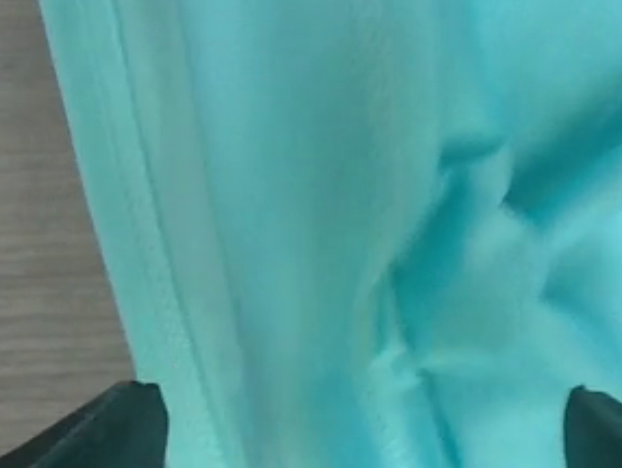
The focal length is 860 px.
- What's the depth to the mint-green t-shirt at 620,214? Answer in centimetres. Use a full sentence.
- Along the camera's viewing axis, the mint-green t-shirt at 620,214 is 18.0 cm out.
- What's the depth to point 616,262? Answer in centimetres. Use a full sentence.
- Along the camera's viewing axis, point 616,262 is 18.6 cm out.
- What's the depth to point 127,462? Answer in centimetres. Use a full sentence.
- Along the camera's viewing axis, point 127,462 is 12.8 cm out.
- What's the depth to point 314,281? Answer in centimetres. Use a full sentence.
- Along the camera's viewing axis, point 314,281 is 18.6 cm out.
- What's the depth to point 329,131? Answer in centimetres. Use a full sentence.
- Along the camera's viewing axis, point 329,131 is 18.1 cm out.
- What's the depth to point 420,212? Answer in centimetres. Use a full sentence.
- Along the camera's viewing axis, point 420,212 is 18.1 cm out.
